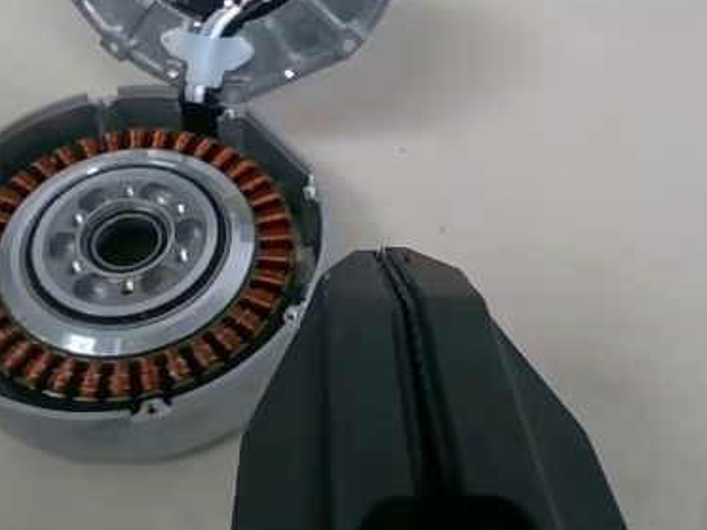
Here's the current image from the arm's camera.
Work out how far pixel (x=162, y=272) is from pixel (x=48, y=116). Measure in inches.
2.2 inches.
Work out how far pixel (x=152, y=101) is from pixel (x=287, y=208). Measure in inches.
1.9 inches.
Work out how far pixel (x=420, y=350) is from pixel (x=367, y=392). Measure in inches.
0.3 inches.
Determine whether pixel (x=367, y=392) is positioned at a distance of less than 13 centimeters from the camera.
Yes.
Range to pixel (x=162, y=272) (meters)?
0.171 meters.
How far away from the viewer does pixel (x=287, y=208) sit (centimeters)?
18.5 centimeters.
